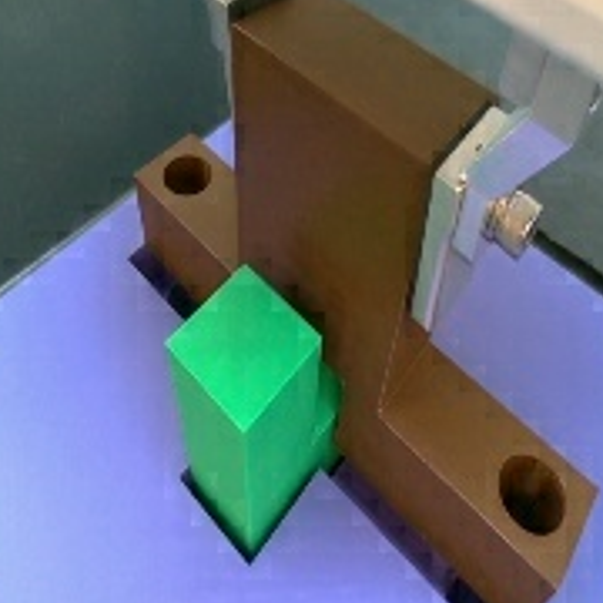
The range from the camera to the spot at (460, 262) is 12.5 centimetres.
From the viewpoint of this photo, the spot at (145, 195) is 20.9 centimetres away.
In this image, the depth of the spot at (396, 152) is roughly 11.1 centimetres.
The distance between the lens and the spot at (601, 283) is 30.5 centimetres.
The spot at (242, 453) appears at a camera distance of 13.4 centimetres.
